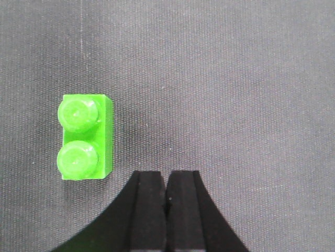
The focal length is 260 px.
Give the 3D distance separating the point at column 130, row 46 and the green block seen at column 84, row 138.
=> About 3.7in
how far away is the point at column 258, row 91 from the point at column 28, row 219
=> About 8.9in
Out of the point at column 130, row 46 and the green block seen at column 84, row 138, which is closer in?
=> The green block seen at column 84, row 138
Guess how far the point at column 28, row 219 is from the lens.
=> About 8.6in
Tell me if the point at column 305, row 216 is beyond 4.7in from the camera. True or false?
=> True
From where this photo was taken, how far away is the point at column 161, row 66?
=> About 9.1in
